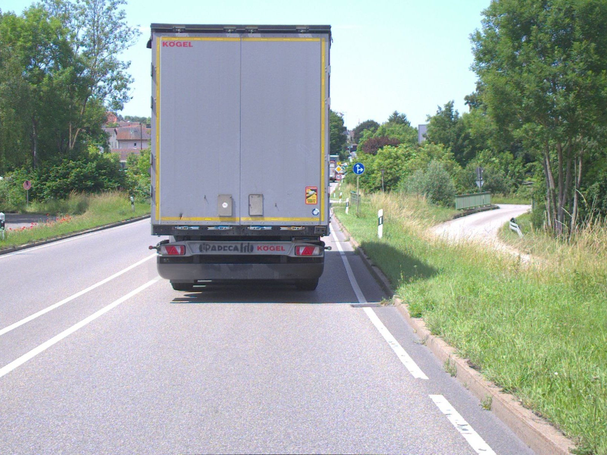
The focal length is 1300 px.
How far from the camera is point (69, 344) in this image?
44.2ft

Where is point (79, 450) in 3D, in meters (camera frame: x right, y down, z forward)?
(-1.36, 1.35, 7.90)

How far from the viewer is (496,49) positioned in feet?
188

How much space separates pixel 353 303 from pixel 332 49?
358cm

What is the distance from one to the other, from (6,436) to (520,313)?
6.84 meters

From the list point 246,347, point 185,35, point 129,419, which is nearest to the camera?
point 129,419

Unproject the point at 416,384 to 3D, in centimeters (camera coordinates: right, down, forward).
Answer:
(93, 129, 1079)

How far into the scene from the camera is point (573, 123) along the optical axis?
55.2m

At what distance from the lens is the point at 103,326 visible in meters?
15.1

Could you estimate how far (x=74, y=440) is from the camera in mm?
8362

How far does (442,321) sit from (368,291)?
7278mm

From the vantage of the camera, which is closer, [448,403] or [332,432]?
[332,432]

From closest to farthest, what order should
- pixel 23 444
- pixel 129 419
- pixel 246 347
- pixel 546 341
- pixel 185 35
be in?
1. pixel 23 444
2. pixel 129 419
3. pixel 546 341
4. pixel 246 347
5. pixel 185 35

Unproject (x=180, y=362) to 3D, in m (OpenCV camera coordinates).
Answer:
(-1.16, 1.27, 12.24)

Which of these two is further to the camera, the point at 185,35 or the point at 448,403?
the point at 185,35

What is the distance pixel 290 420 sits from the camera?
905 centimetres

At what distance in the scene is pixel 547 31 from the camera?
5572 centimetres

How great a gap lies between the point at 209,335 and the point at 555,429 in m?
6.84

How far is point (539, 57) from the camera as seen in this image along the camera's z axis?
55.8 m

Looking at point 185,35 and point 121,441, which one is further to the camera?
point 185,35

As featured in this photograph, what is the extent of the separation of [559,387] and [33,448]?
3.53m

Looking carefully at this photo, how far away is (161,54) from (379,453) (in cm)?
1069

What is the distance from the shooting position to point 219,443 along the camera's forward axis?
814 cm
